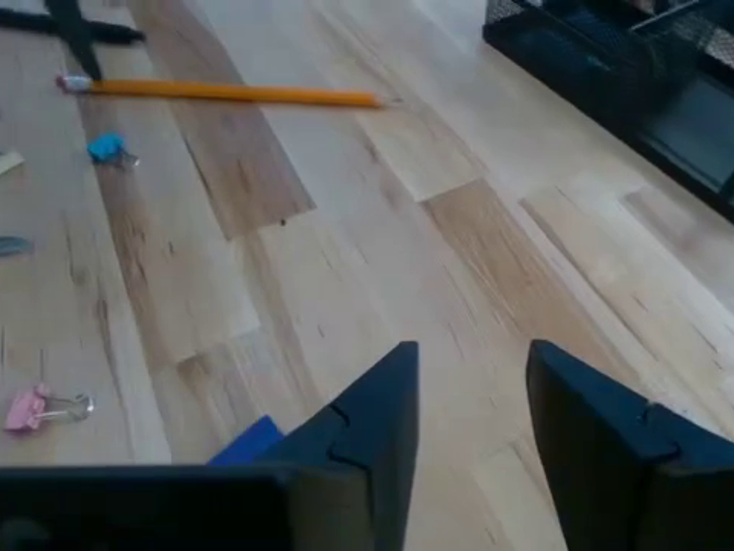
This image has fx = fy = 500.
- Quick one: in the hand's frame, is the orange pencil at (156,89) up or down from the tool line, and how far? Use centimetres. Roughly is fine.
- Move 6 centimetres up.
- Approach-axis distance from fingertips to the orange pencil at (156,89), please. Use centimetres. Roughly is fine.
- Estimated 20 centimetres.
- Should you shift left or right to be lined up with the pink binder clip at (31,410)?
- Pretty sure it's left.
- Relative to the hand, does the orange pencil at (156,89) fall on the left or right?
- Confirmed: left.
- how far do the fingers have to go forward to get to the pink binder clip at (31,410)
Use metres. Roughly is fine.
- 0.05 metres.
